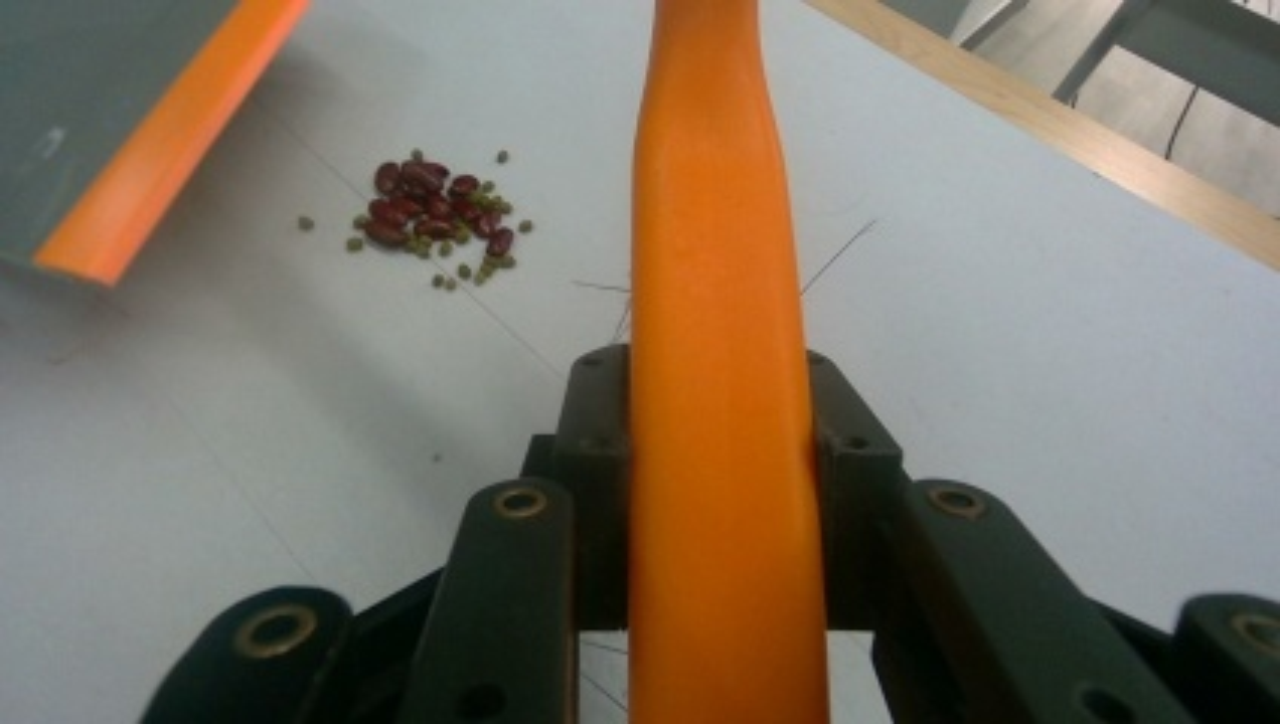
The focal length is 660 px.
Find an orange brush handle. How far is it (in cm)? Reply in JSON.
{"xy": [726, 541], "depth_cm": 7.6}
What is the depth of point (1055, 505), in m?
0.219
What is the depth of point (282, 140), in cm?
25.7
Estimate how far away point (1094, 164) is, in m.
0.377
